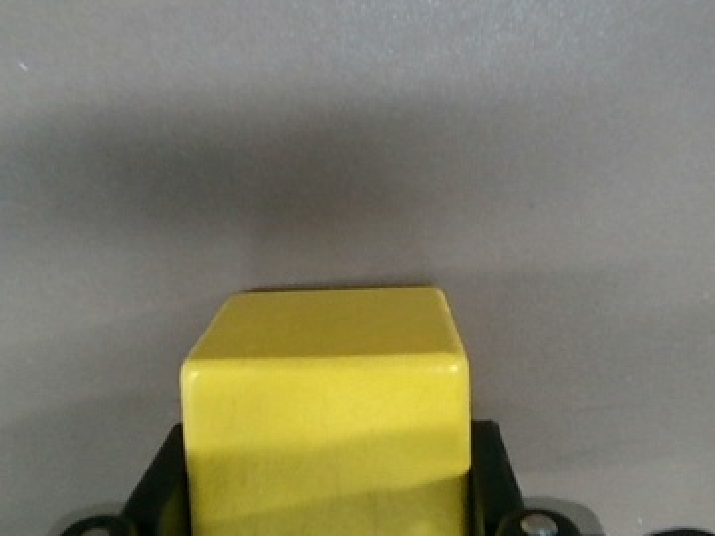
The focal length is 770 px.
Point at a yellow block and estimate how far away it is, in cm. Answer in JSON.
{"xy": [324, 481], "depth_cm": 13.6}
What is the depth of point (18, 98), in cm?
17.1
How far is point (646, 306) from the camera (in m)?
0.180
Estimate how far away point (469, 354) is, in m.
0.181
